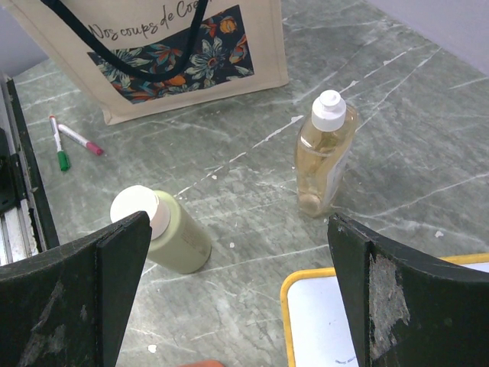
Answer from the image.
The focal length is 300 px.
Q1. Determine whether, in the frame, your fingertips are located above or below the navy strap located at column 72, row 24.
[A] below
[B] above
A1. A

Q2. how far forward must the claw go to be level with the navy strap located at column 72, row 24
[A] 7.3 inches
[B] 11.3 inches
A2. B

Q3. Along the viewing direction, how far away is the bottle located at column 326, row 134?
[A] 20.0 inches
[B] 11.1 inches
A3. B

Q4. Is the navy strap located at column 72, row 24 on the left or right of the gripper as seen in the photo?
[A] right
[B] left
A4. B

